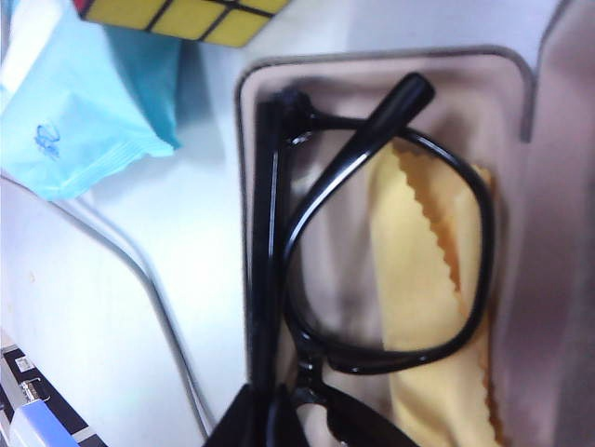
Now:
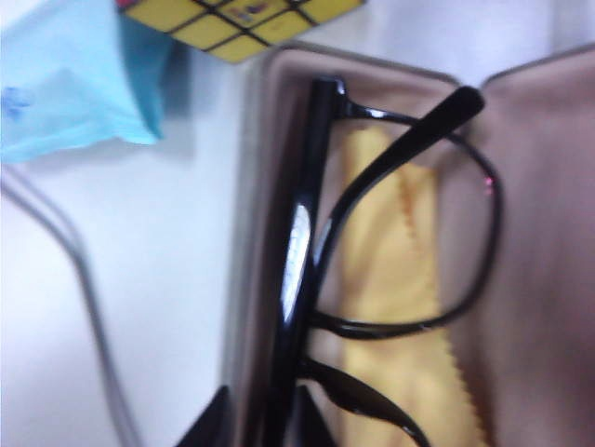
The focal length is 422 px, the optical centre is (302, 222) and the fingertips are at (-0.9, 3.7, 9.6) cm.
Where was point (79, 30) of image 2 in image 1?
[77, 52]
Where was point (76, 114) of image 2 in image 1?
[102, 138]
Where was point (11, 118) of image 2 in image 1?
[52, 154]
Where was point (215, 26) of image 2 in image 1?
[194, 8]
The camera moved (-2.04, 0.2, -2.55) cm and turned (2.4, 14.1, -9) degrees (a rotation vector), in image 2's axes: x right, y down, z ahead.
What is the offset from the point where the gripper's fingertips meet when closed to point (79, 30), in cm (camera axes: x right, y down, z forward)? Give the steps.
In image 1: (77, 52)
Lens distortion: small
Corrected for the turn = (77, 52) rotated by (-2.4, -14.1, 9) degrees = (-37, -3)
Disparity in x = -37 - 79 = -116 px
Pixels from centre = -37 - 302 = -339 px
Depth = (focal length * move right - pixels from centre * move ahead) / disparity = (422 * (-2.04) - (-339) * (-2.55)) / (-116) = (-860.88 - 864.45) / (-116) = -1725.33 / (-116) = 14.9 cm
Right of the camera = (x - centre x) * depth / focal length = (79 - 302) * 14.9 / 422 = -7.9 cm
Down from the camera = (y - centre y) * depth / focal length = (30 - 222) * 14.9 / 422 = -6.8 cm
From the fingertips = (right, down, depth) - fingertips = (-7.9, -6.8, 14.9) - (-0.9, 3.7, 9.6) = (-7.0, -10.5, 5.3) cm
Between the fingers? no
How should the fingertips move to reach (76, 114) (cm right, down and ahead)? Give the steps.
In image 1: (102, 138)
Lens distortion: small
Corrected for the turn = (102, 138) rotated by (-2.4, -14.1, 9) degrees = (-24, 100)
Disparity in x = -24 - 76 = -100 px
Pixels from centre = -24 - 302 = -326 px
Depth = (focal length * move right - pixels from centre * move ahead) / disparity = (422 * (-2.04) - (-326) * (-2.55)) / (-100) = (-860.88 - 831.3) / (-100) = -1692.18 / (-100) = 16.9 cm
Right of the camera = (x - centre x) * depth / focal length = (76 - 302) * 16.9 / 422 = -9.1 cm
Down from the camera = (y - centre y) * depth / focal length = (114 - 222) * 16.9 / 422 = -4.3 cm
From the fingertips = (right, down, depth) - fingertips = (-9.1, -4.3, 16.9) - (-0.9, 3.7, 9.6) = (-8.2, -8.0, 7.3) cm
Between the fingers? no
